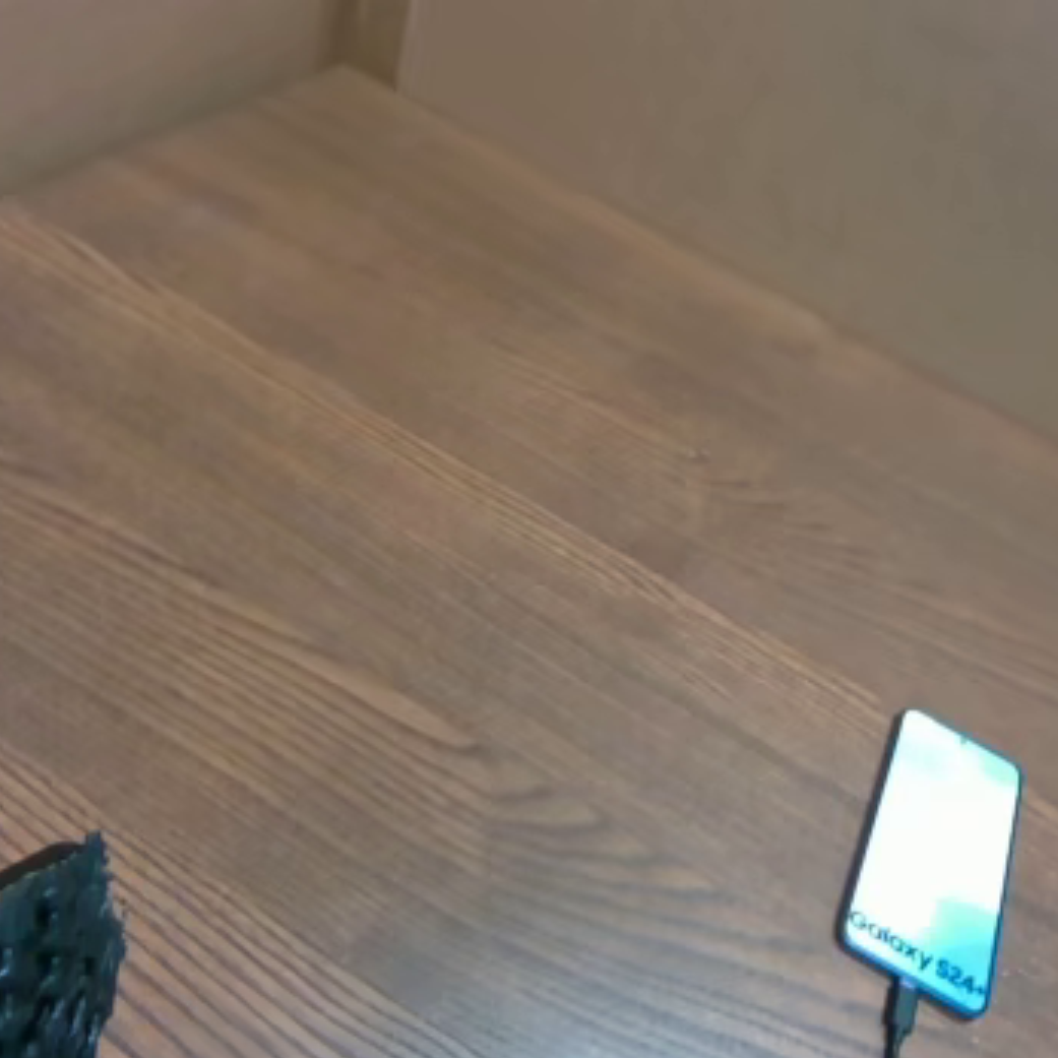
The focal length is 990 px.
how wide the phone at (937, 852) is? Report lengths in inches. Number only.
3.0
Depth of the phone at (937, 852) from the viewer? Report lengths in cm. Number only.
50.5
